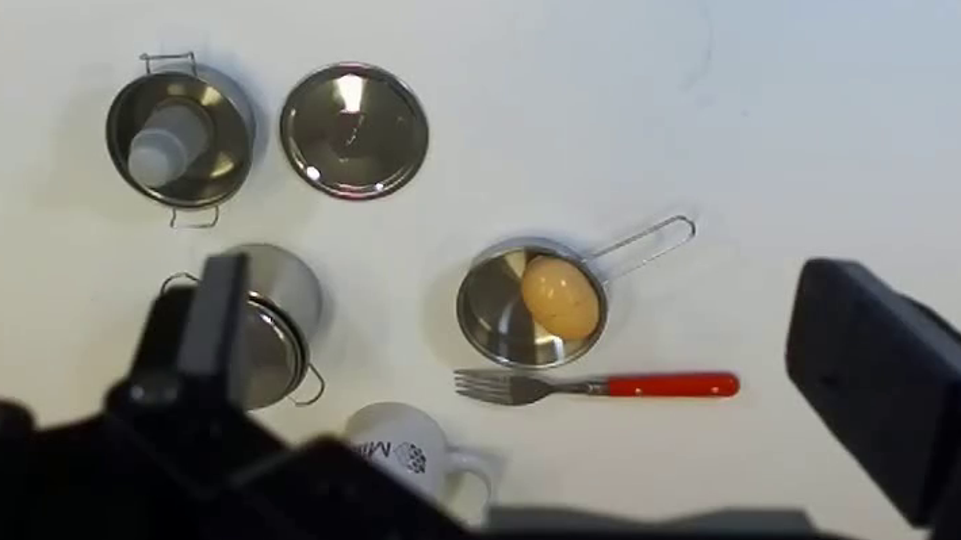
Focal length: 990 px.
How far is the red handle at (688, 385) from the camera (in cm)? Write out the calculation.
Physical size ~ 9.0 cm
Opposite edges: (605, 385), (739, 385)
Size in pixels = 739 - 605 = 134 px
Distance = focal length * physical size / size in pixels = 990 * 9.0 / 134 = 66.5 cm
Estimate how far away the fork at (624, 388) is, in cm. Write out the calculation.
Physical size ~ 19.8 cm
Opposite edges: (456, 387), (738, 390)
Size in pixels = sqrt((738 - 456)**2 + (390 - 387)**2) = 282 px
Distance = focal length * physical size / size in pixels = 990 * 19.8 / 282 = 69.5 cm
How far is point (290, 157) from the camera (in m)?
0.698
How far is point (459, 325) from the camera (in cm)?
71.2
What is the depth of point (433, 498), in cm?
75.7
